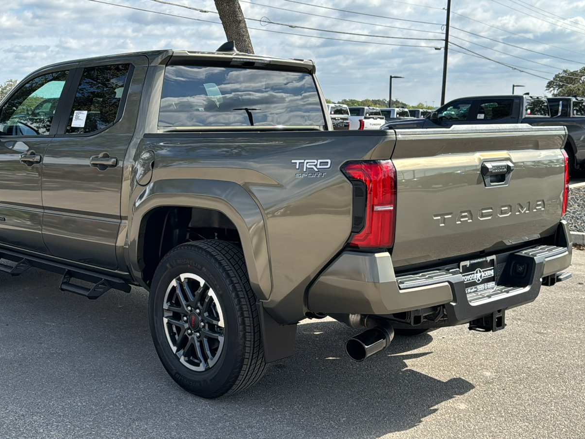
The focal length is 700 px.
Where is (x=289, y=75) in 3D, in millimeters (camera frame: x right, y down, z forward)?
(-24, -1067, 5197)

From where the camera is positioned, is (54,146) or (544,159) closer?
(544,159)

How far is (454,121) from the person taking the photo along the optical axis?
16.5m

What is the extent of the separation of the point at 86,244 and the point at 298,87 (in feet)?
6.37

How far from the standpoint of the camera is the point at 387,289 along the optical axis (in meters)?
3.21

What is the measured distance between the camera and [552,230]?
4290mm

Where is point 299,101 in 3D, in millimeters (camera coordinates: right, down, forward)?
(52, -888, 5256)

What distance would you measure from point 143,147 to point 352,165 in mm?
1576

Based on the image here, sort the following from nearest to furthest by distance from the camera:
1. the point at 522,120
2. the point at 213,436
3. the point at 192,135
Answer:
the point at 213,436
the point at 192,135
the point at 522,120

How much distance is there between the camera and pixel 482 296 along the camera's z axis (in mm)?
3693

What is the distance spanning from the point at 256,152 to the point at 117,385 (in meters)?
1.64

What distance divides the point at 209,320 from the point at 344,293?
915 mm

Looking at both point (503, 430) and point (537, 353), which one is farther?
point (537, 353)

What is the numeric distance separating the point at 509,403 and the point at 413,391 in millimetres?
525

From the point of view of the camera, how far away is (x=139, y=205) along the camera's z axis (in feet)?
13.6

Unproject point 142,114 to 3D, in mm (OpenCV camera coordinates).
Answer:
(-943, -658, 4355)

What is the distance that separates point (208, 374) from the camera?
3845 mm

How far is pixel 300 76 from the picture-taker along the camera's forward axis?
531 cm

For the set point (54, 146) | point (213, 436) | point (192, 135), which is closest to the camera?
point (213, 436)

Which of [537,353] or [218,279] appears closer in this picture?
[218,279]

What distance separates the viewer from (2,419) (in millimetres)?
3533

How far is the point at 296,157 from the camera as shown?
11.2ft

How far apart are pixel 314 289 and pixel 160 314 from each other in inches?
45.4
